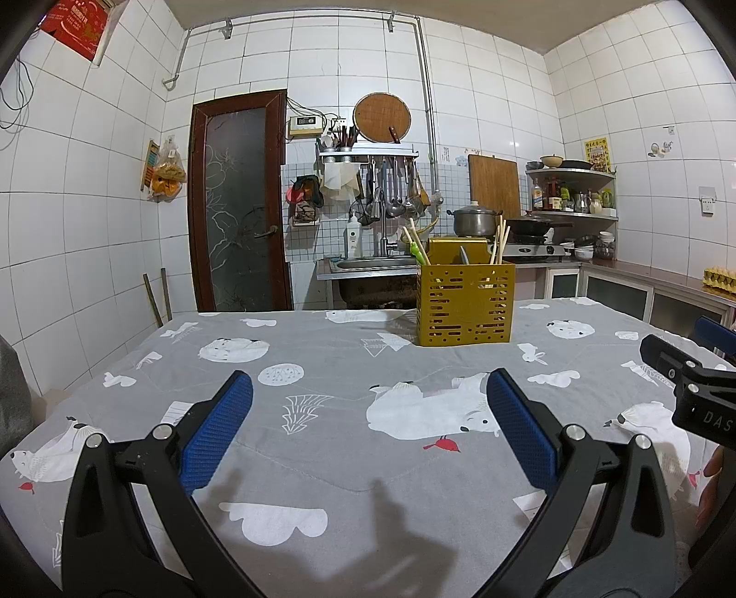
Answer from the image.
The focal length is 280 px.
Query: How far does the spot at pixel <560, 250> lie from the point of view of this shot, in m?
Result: about 1.382m
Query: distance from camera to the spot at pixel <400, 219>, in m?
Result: about 1.661m
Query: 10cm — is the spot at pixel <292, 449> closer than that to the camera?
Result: no
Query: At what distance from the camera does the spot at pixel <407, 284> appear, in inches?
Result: about 50.2in
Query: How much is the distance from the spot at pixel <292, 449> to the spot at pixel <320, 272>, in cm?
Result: about 99.6cm
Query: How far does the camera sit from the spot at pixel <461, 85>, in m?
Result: about 1.575m
